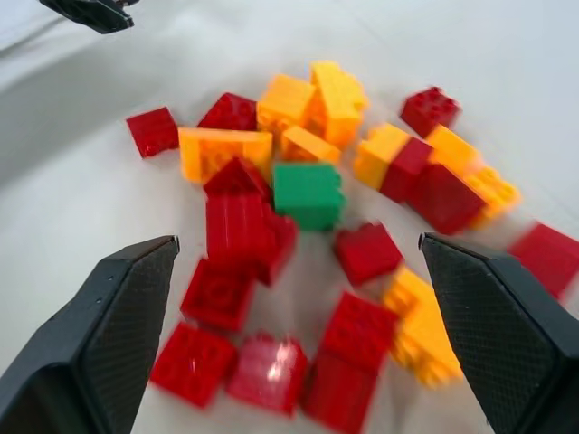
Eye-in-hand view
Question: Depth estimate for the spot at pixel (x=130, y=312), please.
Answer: Its depth is about 7.0 cm.

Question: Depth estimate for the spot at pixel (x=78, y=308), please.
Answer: Its depth is about 6.3 cm.

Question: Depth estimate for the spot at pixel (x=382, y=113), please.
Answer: Its depth is about 27.4 cm.

